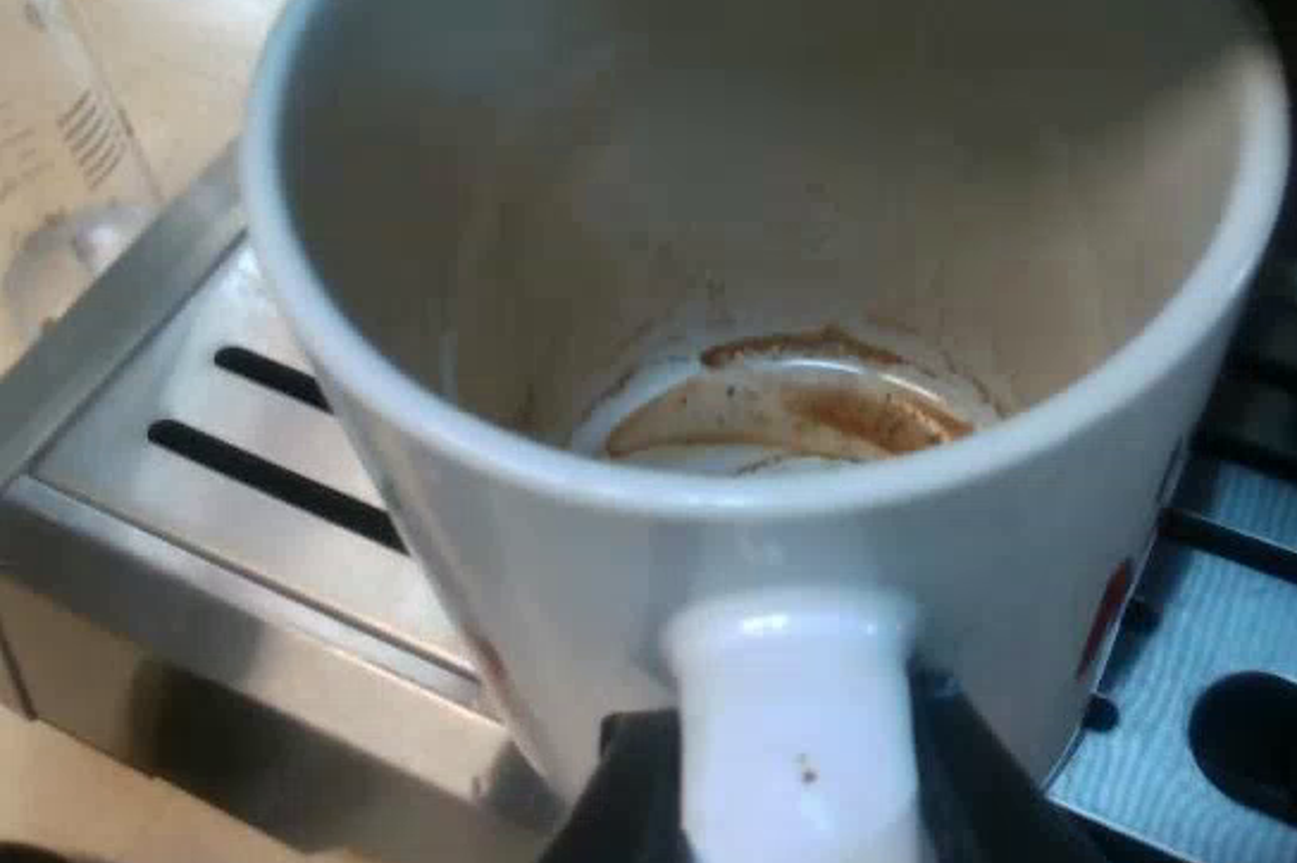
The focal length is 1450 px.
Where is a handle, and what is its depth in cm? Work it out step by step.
Pixel: (802, 830)
Edge pixels: (682, 812), (916, 802)
Size in pixels = sqrt((916 - 682)^2 + (812 - 802)^2) = 234 px
Actual size: about 1.6 cm
Distance from the camera = focal length * actual size / size in pixels = 1450 * 1.6 / 234 = 9.9 cm
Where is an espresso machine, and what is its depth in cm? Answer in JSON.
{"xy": [1291, 790], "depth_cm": 18.7}
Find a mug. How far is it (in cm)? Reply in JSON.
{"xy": [759, 258], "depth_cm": 18.5}
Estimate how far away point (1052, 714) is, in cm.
16.2
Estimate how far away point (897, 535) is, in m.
0.10
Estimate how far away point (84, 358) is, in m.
0.23
